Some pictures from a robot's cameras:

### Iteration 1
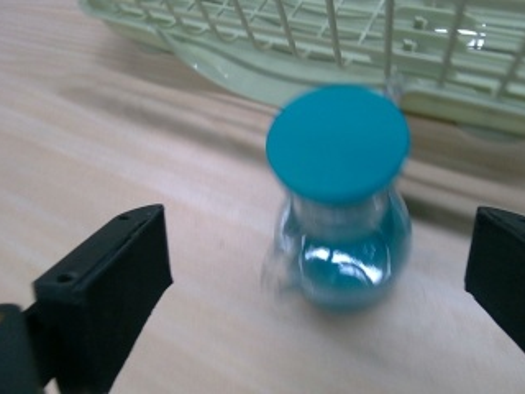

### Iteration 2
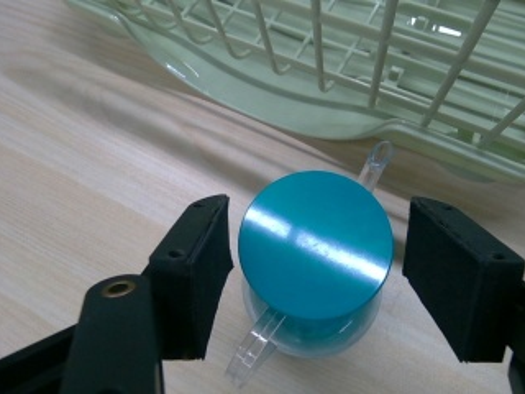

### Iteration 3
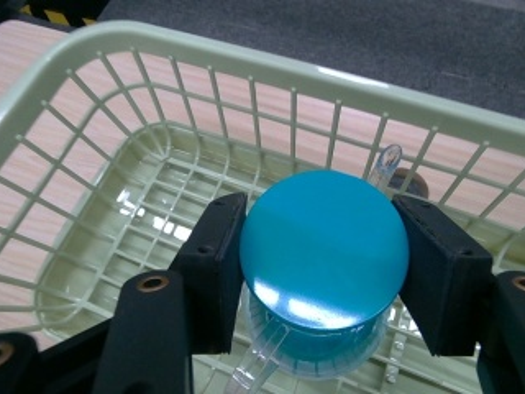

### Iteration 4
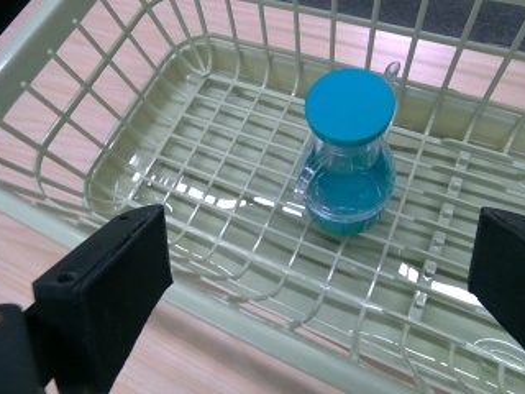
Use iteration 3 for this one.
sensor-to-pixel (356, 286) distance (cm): 7.5
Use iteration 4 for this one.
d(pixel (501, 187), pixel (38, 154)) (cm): 33.3
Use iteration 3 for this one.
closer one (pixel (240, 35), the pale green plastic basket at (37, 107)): pale green plastic basket at (37, 107)
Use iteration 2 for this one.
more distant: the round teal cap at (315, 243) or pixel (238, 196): pixel (238, 196)
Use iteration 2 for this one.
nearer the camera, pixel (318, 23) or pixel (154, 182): pixel (318, 23)
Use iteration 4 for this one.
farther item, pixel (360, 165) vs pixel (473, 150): pixel (473, 150)
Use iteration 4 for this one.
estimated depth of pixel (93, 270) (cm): 6.7
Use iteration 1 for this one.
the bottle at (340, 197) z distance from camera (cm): 9.6
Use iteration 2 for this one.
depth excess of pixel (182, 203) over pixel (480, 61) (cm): 11.1
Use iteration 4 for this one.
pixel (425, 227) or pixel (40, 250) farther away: pixel (40, 250)
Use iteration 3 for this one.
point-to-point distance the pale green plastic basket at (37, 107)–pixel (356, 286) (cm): 24.6
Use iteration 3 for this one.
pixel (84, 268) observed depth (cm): 31.0
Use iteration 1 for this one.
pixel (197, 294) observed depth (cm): 21.8
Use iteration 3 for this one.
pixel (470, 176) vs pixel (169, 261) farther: pixel (169, 261)
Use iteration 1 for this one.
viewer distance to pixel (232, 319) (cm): 20.7
